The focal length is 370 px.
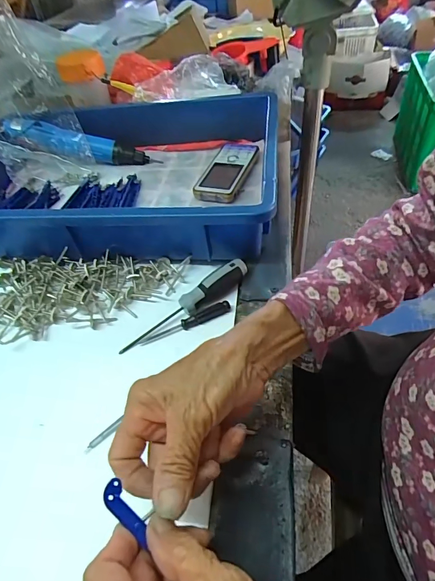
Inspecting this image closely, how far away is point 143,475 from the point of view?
0.714ft

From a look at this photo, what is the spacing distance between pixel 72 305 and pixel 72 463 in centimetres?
15.2

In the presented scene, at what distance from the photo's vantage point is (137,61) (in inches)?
27.24

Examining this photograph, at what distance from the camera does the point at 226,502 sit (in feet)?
0.786

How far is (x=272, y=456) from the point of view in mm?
257

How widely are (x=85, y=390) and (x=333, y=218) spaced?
56.56 inches

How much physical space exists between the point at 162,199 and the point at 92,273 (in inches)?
6.50

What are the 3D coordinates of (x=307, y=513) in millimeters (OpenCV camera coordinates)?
(200, 493, 820)

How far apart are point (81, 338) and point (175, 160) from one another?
339 mm

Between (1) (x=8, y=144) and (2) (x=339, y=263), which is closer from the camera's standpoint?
(2) (x=339, y=263)

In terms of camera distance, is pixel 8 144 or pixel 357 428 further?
pixel 8 144

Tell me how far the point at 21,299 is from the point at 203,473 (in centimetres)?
28.9

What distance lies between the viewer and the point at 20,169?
1.835 feet

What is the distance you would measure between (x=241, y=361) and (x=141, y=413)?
6.7 centimetres

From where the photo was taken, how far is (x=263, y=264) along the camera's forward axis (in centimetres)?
40.5

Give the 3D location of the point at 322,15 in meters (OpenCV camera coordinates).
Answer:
(0.163, -0.429, 0.589)

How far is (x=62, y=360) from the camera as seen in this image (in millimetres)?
359

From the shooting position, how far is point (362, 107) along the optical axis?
2446mm

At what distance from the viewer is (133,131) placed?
23.35 inches

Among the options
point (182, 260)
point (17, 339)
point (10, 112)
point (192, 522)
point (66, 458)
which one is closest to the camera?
point (192, 522)

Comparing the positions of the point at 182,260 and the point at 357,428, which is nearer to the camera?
the point at 357,428

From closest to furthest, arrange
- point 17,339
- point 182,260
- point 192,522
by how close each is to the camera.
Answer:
point 192,522 → point 17,339 → point 182,260

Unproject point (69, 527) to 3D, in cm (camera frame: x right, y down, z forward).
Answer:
(-11.9, 19.1, 29.7)
